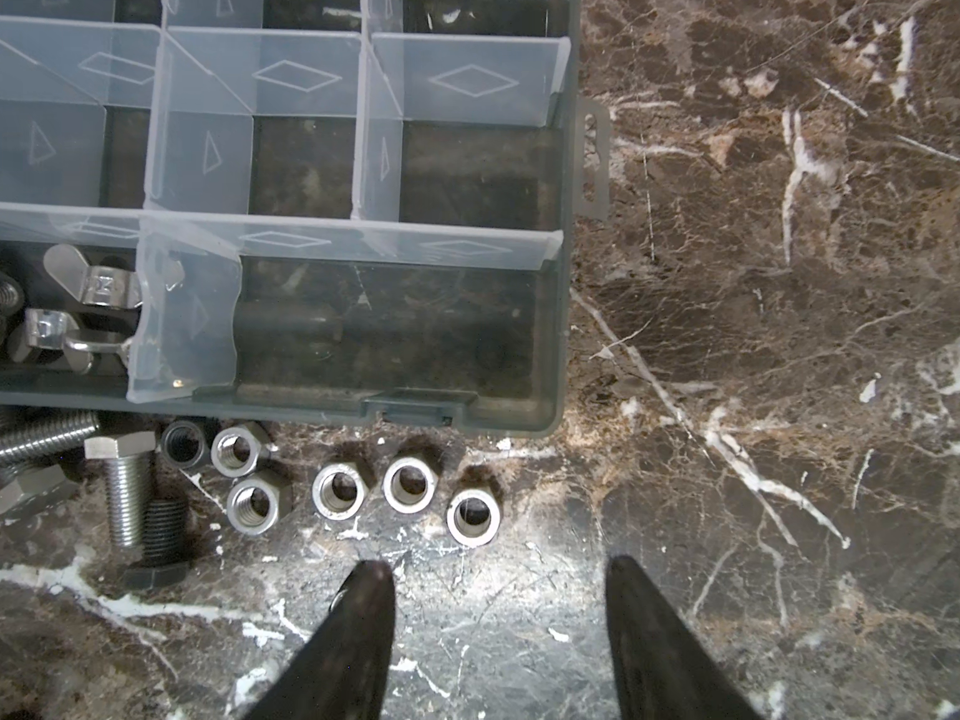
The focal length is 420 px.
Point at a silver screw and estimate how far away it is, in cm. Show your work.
Position in the image: (125, 453)
Opposite edges: (119, 435), (132, 548)
Apparent size = sqrt((132 - 119)^2 + (548 - 435)^2) = 114 px
True size: about 4.9 cm
Depth = focal length * true size / apparent size = 420 * 4.9 / 114 = 18.1 cm
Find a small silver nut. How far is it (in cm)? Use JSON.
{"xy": [259, 497], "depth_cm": 20.0}
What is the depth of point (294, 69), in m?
0.168
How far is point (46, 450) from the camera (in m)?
0.183
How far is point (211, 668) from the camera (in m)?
0.197
